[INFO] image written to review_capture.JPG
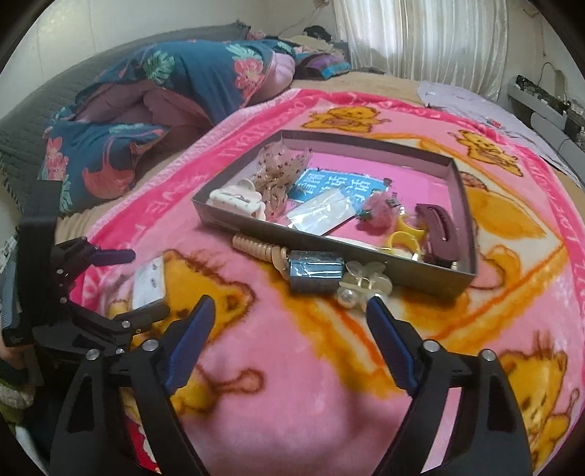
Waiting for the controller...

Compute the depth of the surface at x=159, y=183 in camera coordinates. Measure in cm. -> 38.9 centimeters.
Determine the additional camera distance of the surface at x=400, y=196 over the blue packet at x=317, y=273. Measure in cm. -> 9.2 centimeters.
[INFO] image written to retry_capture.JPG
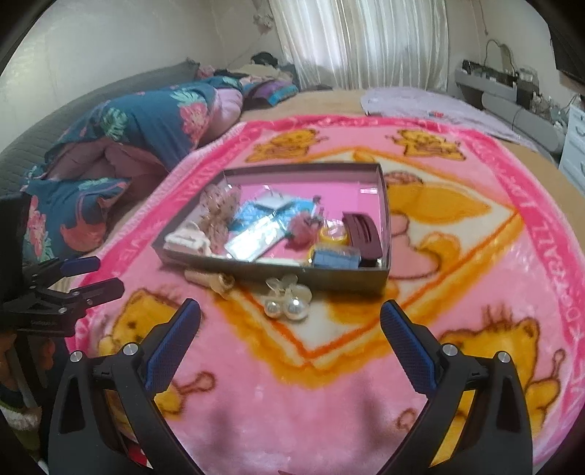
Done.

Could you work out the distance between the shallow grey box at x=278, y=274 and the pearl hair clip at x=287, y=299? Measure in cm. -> 3.0 centimeters.
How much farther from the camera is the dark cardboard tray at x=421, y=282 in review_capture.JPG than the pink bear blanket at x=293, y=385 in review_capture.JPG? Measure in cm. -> 3.1 centimeters.
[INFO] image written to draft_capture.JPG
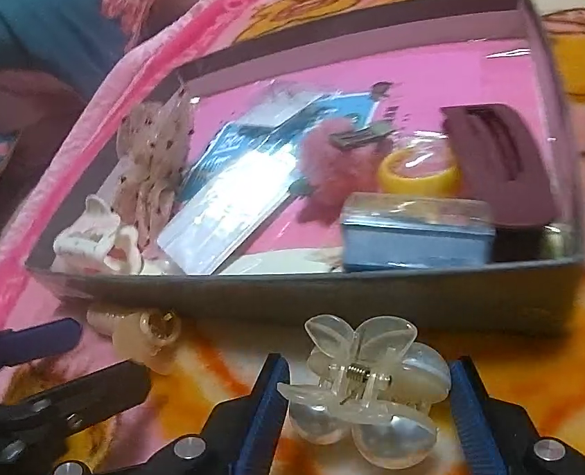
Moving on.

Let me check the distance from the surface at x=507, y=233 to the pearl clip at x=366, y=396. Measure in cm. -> 6.8 centimeters.
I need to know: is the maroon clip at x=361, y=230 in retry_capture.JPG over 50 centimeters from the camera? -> No.
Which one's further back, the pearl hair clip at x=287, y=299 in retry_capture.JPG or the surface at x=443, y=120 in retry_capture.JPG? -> The surface at x=443, y=120 in retry_capture.JPG.
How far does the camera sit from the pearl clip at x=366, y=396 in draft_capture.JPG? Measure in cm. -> 10.5 centimeters.
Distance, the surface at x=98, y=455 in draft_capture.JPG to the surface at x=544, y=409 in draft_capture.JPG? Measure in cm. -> 18.5 centimeters.
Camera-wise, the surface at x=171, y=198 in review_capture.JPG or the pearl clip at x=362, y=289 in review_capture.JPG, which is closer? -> The pearl clip at x=362, y=289 in review_capture.JPG.
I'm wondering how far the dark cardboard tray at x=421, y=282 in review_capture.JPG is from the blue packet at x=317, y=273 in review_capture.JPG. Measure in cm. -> 9.1 centimeters.
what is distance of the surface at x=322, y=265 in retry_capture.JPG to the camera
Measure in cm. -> 20.0 centimeters.
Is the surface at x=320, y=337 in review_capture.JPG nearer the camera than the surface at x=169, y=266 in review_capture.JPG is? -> Yes.
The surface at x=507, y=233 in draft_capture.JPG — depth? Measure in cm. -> 12.3 centimeters.
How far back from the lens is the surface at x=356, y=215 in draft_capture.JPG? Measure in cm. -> 12.4 centimeters.
